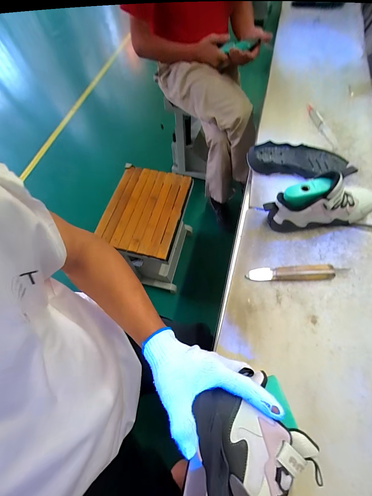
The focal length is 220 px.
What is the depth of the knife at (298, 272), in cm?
42.3
